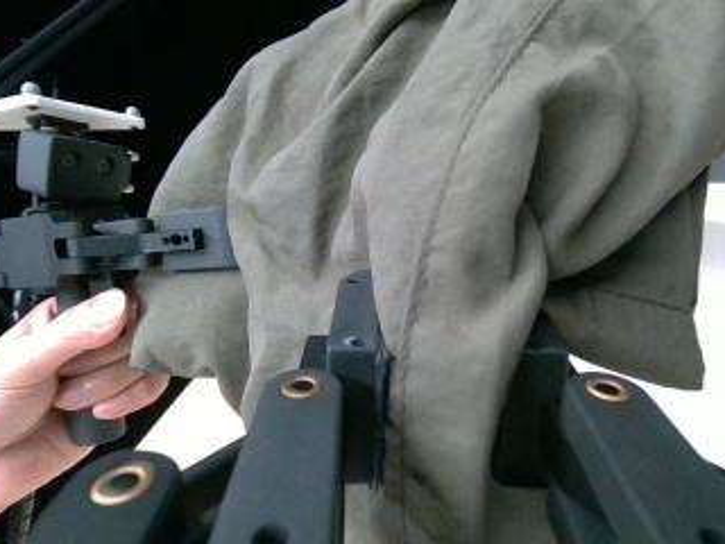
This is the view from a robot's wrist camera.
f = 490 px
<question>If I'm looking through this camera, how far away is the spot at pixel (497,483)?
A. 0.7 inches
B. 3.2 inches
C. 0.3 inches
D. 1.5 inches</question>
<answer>B. 3.2 inches</answer>
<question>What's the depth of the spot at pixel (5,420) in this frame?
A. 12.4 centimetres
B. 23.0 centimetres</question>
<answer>B. 23.0 centimetres</answer>
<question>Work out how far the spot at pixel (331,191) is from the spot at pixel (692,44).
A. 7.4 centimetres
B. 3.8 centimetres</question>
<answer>A. 7.4 centimetres</answer>
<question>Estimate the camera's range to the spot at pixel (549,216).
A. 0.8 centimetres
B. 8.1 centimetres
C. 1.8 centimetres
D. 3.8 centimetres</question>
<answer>B. 8.1 centimetres</answer>
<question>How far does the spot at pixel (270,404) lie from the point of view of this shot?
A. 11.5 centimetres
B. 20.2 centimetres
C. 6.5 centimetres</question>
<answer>C. 6.5 centimetres</answer>
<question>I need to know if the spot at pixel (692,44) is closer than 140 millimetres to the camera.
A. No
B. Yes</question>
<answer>B. Yes</answer>
